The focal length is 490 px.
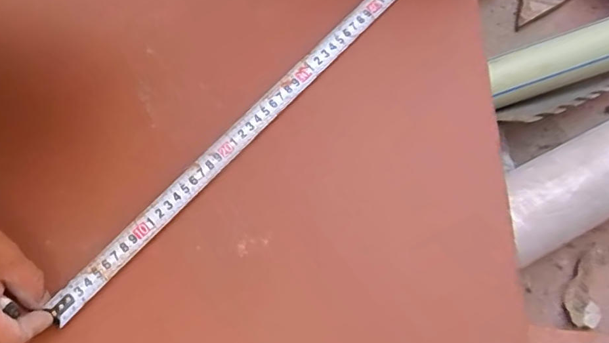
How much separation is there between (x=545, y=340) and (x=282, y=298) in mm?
228

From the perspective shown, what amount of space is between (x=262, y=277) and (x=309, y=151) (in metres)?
0.12

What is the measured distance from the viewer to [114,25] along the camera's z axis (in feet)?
1.57

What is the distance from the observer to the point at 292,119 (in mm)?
434

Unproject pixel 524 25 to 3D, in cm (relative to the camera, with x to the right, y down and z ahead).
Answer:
(23.2, -15.9, 57.1)

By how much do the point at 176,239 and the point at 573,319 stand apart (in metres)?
0.36

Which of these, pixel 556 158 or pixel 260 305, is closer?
pixel 260 305

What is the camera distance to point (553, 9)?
23.24 inches

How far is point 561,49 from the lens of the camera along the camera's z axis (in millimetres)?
487

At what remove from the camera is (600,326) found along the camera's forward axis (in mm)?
479

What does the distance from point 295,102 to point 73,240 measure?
231 millimetres

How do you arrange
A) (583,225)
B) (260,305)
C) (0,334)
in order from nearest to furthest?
(0,334), (260,305), (583,225)

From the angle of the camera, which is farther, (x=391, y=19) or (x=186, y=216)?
(x=391, y=19)

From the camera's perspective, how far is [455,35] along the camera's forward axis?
1.504 feet

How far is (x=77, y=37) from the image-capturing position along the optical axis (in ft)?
1.58

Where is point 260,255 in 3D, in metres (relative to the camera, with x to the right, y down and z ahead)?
(-0.038, 0.068, 0.394)

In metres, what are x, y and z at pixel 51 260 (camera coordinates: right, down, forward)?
(-0.218, 0.076, 0.387)

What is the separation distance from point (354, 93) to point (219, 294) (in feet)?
0.70

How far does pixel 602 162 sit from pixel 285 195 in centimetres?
26.4

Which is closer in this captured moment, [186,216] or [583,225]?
[186,216]

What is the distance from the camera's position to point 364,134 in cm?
43.7

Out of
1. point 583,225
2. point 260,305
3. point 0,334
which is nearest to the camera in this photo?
point 0,334

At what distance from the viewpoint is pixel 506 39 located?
569mm
